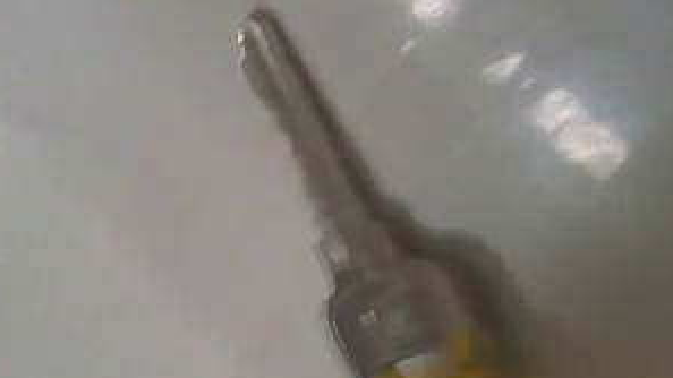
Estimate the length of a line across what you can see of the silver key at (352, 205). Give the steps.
Physical size ≈ 4.0 cm
Edges: (280, 24), (413, 356)
Size in pixels = √((413 - 280)² + (356 - 24)²) = 358 px
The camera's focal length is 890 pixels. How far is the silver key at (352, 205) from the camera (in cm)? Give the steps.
Distance = focal length × physical size / size in pixels = 890 × 4.0 / 358 = 9.9 cm
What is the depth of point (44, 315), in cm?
17.2
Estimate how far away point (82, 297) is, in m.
0.159
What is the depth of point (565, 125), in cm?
8.2
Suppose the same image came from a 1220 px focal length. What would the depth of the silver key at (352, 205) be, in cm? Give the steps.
Distance = focal length × physical size / size in pixels = 1220 × 4.0 / 358 = 13.6 cm
